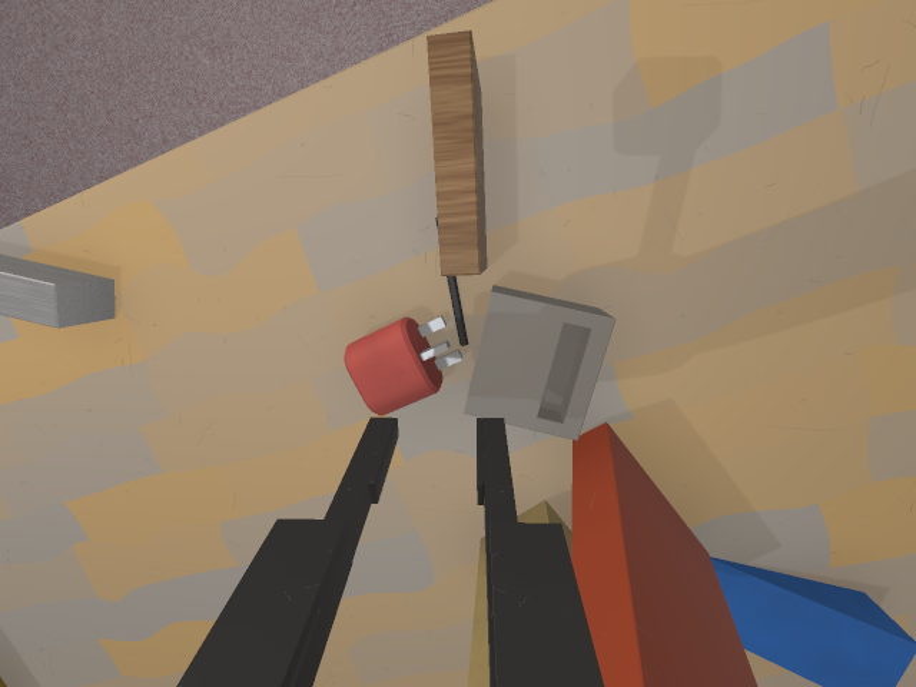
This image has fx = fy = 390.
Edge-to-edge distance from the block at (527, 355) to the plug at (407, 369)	0.3 inches
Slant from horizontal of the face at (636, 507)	79 degrees
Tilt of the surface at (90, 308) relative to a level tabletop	90 degrees
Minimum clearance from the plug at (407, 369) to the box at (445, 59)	1.1 inches
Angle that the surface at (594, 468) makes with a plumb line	0 degrees
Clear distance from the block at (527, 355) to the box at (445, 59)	0.4 inches
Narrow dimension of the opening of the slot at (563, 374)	0.5 inches
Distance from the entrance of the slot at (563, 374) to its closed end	0.6 inches
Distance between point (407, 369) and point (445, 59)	5.4 inches
